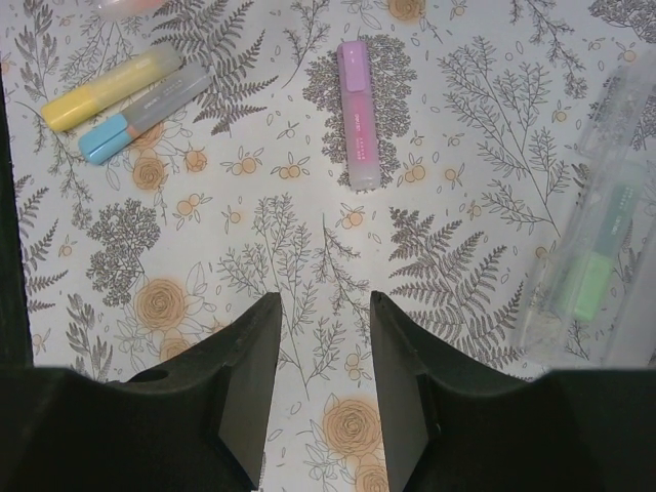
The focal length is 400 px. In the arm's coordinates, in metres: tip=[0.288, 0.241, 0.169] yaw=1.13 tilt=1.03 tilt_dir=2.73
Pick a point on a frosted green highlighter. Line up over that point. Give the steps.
Frosted green highlighter: at (590, 271)
Where the gripper would land: (337, 308)
Error right in the picture ~ 0.186 m
Error up in the picture ~ 0.028 m
Picture right, in the arm's axes = (cos(yaw), sin(yaw)) = (cos(1.13), sin(1.13)) = (0.427, 0.904)
Picture up, in the arm's axes = (-sin(yaw), cos(yaw)) = (-0.904, 0.427)
Move = error right * picture right + error up * picture up = 0.186 * (0.427, 0.904) + 0.028 * (-0.904, 0.427) = (0.054, 0.180) m
Goal = tip + move = (0.288, 0.241) + (0.054, 0.180) = (0.342, 0.421) m
Length of the move = sqrt(0.054**2 + 0.180**2) = 0.188 m
Lined up already (within 0.02 m)? 0.188 >= 0.02, so no
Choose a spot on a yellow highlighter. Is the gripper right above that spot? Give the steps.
Yellow highlighter: at (85, 101)
Where the gripper would land: (337, 308)
Error right in the picture ~ -0.199 m
Error up in the picture ~ 0.160 m
Picture right, in the arm's axes = (cos(yaw), sin(yaw)) = (cos(1.13), sin(1.13)) = (0.427, 0.904)
Picture up, in the arm's axes = (-sin(yaw), cos(yaw)) = (-0.904, 0.427)
Move = error right * picture right + error up * picture up = -0.199 * (0.427, 0.904) + 0.160 * (-0.904, 0.427) = (-0.230, -0.112) m
Goal = tip + move = (0.288, 0.241) + (-0.230, -0.112) = (0.058, 0.129) m
Length of the move = sqrt((-0.230)**2 + (-0.112)**2) = 0.256 m
Lined up (within 0.02 m)? 0.256 >= 0.02, so no
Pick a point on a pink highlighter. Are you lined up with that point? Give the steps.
Pink highlighter: at (363, 161)
Where the gripper would land: (337, 308)
Error right in the picture ~ 0.020 m
Error up in the picture ~ 0.108 m
Picture right, in the arm's axes = (cos(yaw), sin(yaw)) = (cos(1.13), sin(1.13)) = (0.427, 0.904)
Picture up, in the arm's axes = (-sin(yaw), cos(yaw)) = (-0.904, 0.427)
Move = error right * picture right + error up * picture up = 0.020 * (0.427, 0.904) + 0.108 * (-0.904, 0.427) = (-0.089, 0.064) m
Goal = tip + move = (0.288, 0.241) + (-0.089, 0.064) = (0.199, 0.305) m
Length of the move = sqrt((-0.089)**2 + 0.064**2) = 0.110 m
Lined up (within 0.02 m)? 0.110 >= 0.02, so no
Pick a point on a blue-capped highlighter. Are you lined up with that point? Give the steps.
Blue-capped highlighter: at (108, 138)
Where the gripper would land: (337, 308)
Error right in the picture ~ -0.179 m
Error up in the picture ~ 0.129 m
Picture right, in the arm's axes = (cos(yaw), sin(yaw)) = (cos(1.13), sin(1.13)) = (0.427, 0.904)
Picture up, in the arm's axes = (-sin(yaw), cos(yaw)) = (-0.904, 0.427)
Move = error right * picture right + error up * picture up = -0.179 * (0.427, 0.904) + 0.129 * (-0.904, 0.427) = (-0.193, -0.107) m
Goal = tip + move = (0.288, 0.241) + (-0.193, -0.107) = (0.095, 0.134) m
Length of the move = sqrt((-0.193)**2 + (-0.107)**2) = 0.221 m
Lined up (within 0.02 m)? 0.221 >= 0.02, so no
